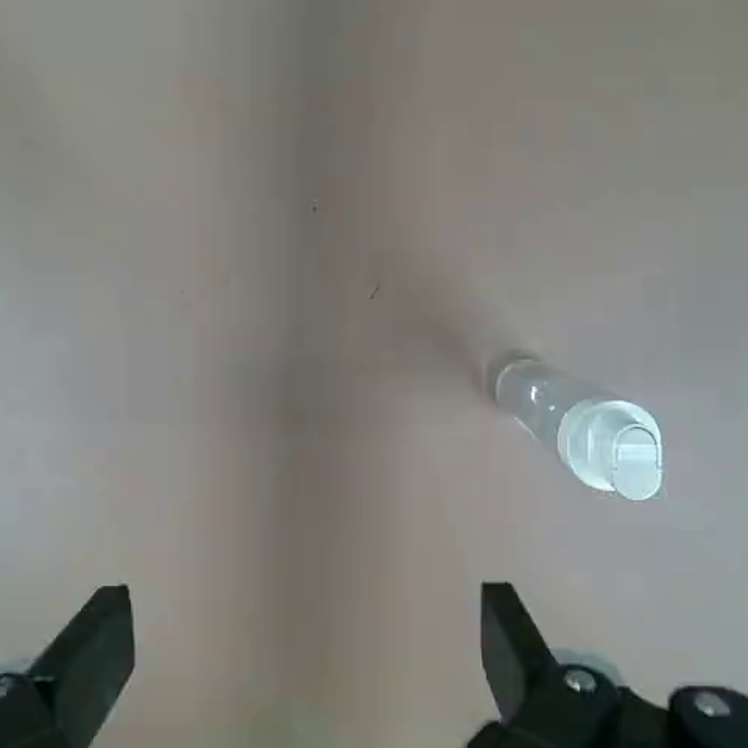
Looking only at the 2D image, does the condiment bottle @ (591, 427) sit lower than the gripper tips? no
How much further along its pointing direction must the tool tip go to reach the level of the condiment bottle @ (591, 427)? 23 cm
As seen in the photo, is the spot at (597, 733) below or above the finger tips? below
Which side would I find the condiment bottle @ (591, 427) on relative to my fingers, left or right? right
